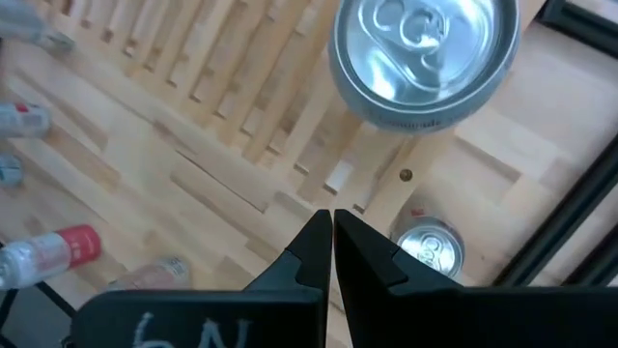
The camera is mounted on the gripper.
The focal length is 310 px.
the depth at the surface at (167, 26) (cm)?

26.0 cm

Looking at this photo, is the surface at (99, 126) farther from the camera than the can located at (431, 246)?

Yes

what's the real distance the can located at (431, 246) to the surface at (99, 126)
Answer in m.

0.518 m

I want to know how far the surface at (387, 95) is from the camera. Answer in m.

0.106 m

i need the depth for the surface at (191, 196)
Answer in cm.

46.7 cm

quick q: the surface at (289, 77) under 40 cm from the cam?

Yes

